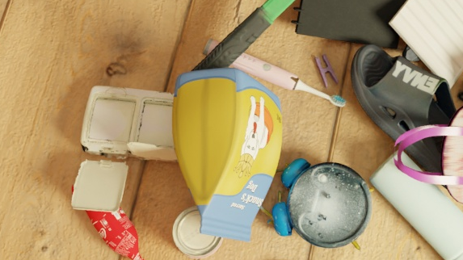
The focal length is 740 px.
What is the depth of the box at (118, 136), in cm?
98.9
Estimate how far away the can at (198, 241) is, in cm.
99.2
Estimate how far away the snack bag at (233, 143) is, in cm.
97.3
